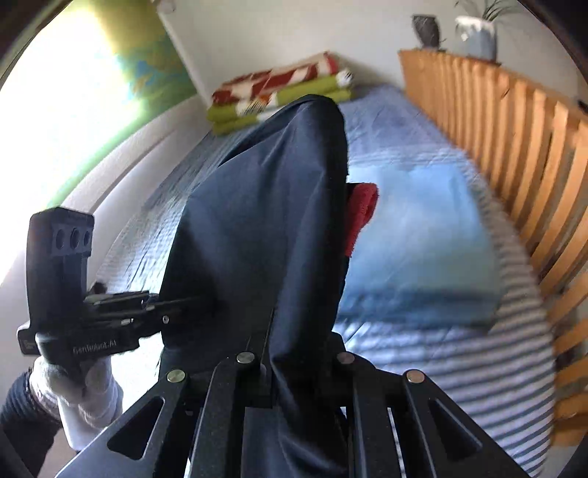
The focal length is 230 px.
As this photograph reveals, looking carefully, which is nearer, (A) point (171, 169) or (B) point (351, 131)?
(B) point (351, 131)

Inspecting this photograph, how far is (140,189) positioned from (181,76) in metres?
0.92

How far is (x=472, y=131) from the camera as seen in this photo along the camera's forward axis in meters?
0.41

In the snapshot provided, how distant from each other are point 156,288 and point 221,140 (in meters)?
1.02

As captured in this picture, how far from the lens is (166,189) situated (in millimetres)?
910

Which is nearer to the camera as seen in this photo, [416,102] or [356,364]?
[356,364]

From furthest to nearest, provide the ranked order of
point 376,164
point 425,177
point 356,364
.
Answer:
point 376,164, point 425,177, point 356,364

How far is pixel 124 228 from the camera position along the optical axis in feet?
2.60

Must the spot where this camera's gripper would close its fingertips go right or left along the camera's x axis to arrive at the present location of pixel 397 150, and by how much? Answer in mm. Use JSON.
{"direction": "right", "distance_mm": 289}

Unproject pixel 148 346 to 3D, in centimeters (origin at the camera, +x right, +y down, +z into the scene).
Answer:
(-31.0, 20.2, 37.5)

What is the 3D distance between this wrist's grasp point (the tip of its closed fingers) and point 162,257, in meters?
0.57

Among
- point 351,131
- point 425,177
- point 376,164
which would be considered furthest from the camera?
point 351,131

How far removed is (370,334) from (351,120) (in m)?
0.82

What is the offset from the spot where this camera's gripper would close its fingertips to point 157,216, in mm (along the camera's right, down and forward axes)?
(-523, -164, 611)

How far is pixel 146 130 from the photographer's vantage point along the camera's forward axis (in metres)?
0.90

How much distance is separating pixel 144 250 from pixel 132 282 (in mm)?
130

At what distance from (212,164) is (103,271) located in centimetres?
65.5

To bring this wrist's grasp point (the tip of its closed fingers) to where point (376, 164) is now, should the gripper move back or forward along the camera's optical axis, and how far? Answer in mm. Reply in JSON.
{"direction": "forward", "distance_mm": 402}

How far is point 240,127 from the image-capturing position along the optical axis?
1177 millimetres

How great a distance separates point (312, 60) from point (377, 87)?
1.441 feet

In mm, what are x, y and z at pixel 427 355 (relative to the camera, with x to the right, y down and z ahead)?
(172, 136, 237)

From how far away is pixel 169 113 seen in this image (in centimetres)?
104.4

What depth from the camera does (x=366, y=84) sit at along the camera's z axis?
3.784ft

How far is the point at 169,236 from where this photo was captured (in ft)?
2.02

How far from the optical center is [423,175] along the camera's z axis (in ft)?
1.31

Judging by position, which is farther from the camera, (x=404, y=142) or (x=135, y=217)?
(x=135, y=217)

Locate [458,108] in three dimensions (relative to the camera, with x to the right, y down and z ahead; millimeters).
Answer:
(483, -422, 441)
